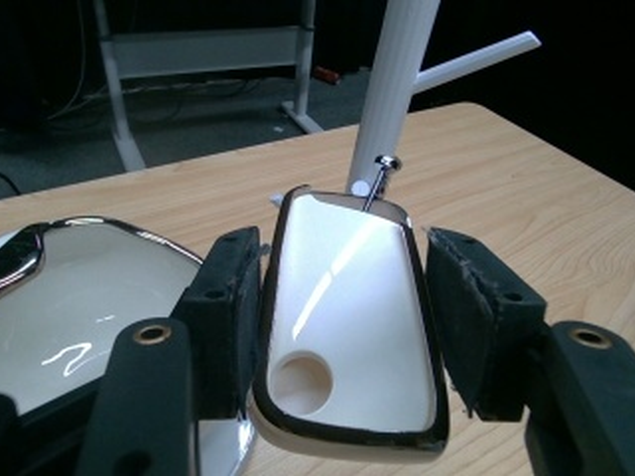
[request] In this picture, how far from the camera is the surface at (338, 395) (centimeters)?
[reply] 7.9 cm
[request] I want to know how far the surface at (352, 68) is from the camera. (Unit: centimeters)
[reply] 241.3 cm
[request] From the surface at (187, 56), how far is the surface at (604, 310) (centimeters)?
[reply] 159.4 cm
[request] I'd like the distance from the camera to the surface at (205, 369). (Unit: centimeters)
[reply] 7.3 cm
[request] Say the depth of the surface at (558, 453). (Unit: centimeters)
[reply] 6.4 cm
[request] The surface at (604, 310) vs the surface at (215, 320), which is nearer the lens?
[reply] the surface at (215, 320)
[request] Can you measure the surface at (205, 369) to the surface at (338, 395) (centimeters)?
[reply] 2.5 cm
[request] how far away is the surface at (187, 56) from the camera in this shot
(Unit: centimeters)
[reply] 158.2 cm
